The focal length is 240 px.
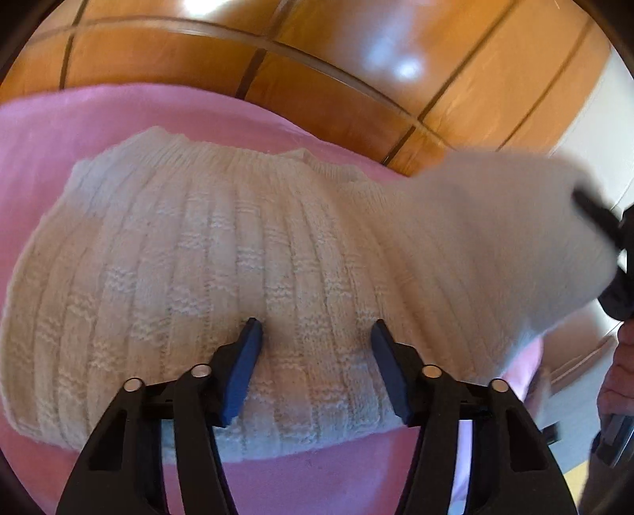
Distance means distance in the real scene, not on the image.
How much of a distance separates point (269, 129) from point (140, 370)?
0.377m

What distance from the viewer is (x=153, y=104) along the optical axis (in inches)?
9.06

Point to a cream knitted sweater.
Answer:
[206,269]

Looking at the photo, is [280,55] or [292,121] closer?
[280,55]

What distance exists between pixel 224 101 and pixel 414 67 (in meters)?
0.384

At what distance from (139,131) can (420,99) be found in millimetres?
546

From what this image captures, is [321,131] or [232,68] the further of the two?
[321,131]

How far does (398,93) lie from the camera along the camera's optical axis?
1.349 feet

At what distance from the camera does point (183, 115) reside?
255 millimetres

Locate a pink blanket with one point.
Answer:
(98,131)

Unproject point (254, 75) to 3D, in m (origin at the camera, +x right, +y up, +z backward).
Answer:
(-0.106, 0.328, -0.325)

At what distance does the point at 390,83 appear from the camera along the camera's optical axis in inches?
15.26

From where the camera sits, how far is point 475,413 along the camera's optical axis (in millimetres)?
61

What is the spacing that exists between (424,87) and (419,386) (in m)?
0.581

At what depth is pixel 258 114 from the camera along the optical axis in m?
0.355

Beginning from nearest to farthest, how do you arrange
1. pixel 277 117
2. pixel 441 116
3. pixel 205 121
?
pixel 205 121
pixel 277 117
pixel 441 116

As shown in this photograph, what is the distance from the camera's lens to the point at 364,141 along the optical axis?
508 millimetres

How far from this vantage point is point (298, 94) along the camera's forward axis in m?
0.380

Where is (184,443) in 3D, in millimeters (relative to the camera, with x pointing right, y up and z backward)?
(-34, -47, -44)
